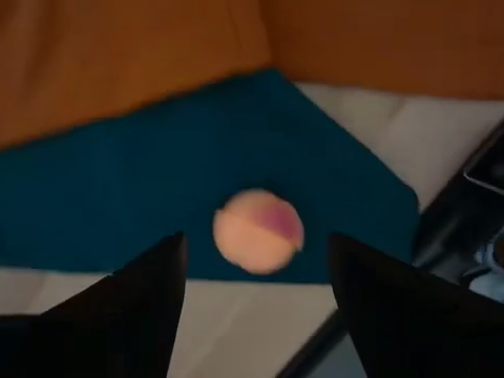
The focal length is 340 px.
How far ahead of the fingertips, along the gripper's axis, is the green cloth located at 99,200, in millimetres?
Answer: Roughly 133 millimetres.
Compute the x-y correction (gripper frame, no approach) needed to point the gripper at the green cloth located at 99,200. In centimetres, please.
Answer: 10.3 centimetres to the left, then 3.4 centimetres down.
